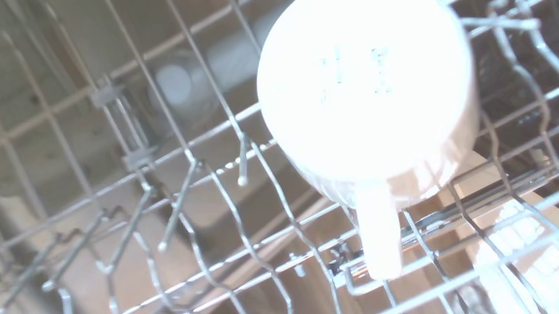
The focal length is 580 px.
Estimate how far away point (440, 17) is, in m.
0.236
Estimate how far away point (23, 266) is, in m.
0.408
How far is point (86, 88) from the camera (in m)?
0.373
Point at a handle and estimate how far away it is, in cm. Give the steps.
Pixel: (380, 237)
Edges: (359, 235), (400, 229)
Span in the image = √((400 - 359)² + (235 - 229)²) = 41 px
True span ≈ 1.8 cm
Depth = focal length · true span / span in the image = 580 · 1.8 / 41 = 25.5 cm
